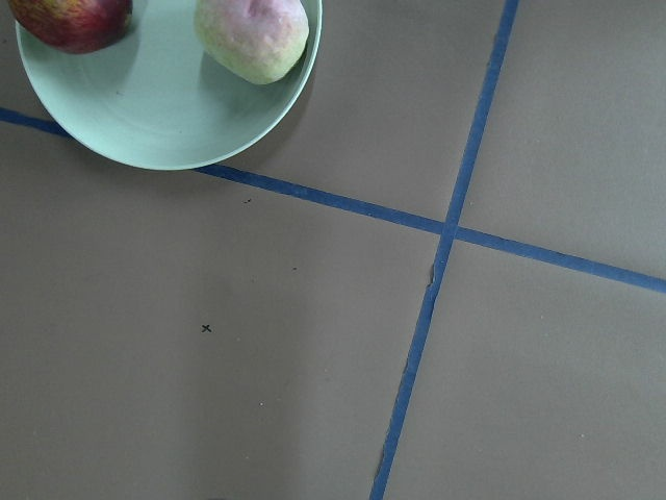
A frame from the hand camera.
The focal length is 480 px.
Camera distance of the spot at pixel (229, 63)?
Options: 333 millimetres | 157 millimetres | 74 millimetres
333 millimetres
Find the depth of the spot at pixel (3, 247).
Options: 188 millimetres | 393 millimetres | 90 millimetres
393 millimetres
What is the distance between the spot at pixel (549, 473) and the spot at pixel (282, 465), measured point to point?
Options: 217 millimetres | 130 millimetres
217 millimetres
